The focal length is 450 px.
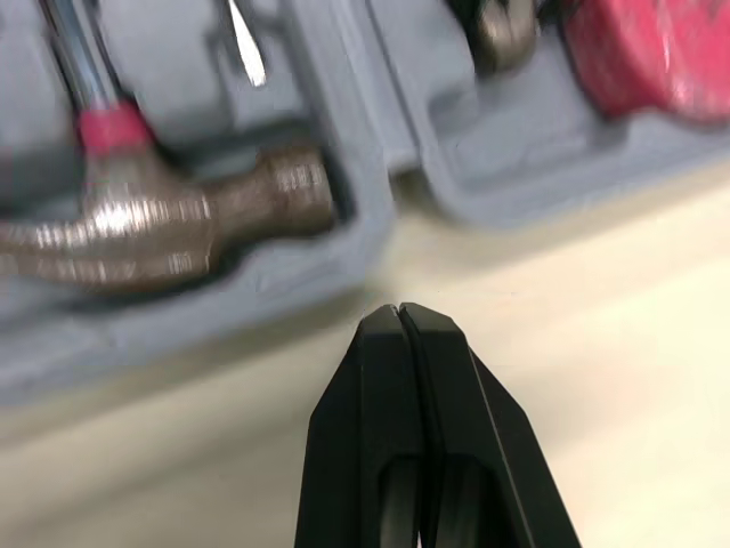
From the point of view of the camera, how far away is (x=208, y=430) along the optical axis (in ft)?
0.32

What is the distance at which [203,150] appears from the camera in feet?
0.30

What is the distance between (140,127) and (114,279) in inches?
1.18

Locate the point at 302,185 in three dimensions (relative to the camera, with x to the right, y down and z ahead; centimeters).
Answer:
(-1.2, -1.7, 8.6)

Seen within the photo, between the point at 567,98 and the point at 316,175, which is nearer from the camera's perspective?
the point at 316,175

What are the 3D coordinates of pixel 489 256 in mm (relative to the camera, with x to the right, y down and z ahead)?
(30, -5, 108)

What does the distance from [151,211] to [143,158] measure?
1.1 centimetres

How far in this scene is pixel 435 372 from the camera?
0.07 metres

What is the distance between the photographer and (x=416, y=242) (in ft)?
0.34

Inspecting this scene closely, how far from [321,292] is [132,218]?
37 millimetres

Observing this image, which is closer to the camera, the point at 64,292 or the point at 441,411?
the point at 441,411

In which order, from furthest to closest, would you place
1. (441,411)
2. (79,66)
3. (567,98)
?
(567,98) > (79,66) > (441,411)

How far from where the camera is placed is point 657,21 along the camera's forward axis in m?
0.10

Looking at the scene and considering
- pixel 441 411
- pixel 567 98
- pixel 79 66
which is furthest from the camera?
pixel 567 98

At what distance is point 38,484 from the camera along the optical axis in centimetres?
9.3

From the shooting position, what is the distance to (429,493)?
0.198 feet

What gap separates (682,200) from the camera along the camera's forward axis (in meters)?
0.12

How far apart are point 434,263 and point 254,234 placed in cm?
4.2

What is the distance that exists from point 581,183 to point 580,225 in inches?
0.57

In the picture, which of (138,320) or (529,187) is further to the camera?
(529,187)

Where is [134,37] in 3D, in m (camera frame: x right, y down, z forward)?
(-0.044, -0.045, 0.084)

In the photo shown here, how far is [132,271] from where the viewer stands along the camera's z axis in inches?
3.17

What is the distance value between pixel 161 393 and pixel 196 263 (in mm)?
33
